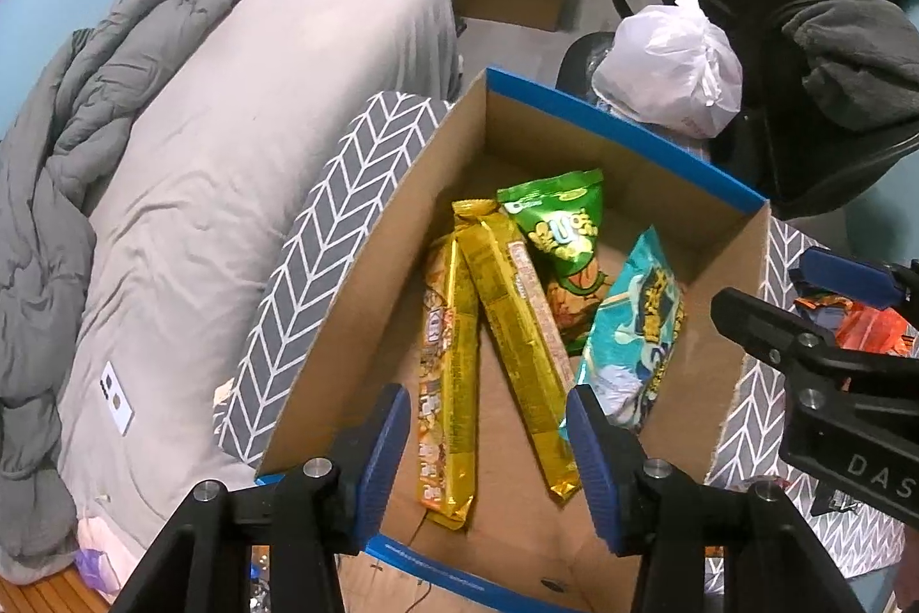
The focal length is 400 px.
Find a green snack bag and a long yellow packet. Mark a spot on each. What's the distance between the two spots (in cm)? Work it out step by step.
Green snack bag: pixel (556, 211), depth ≈ 26.2 cm
Long yellow packet: pixel (528, 341), depth ≈ 24.7 cm
Offset across the image ≈ 8.8 cm
Depth offset = 26.2 - 24.7 = 1.5 cm
Total distance = √(offset across the image² + depth offset²) = √(8.8² + 1.5²) = 8.9 cm
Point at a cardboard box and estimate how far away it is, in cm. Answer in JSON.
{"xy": [532, 557], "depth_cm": 24.3}
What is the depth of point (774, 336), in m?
0.093
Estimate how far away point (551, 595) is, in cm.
18.6
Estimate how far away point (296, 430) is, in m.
0.198
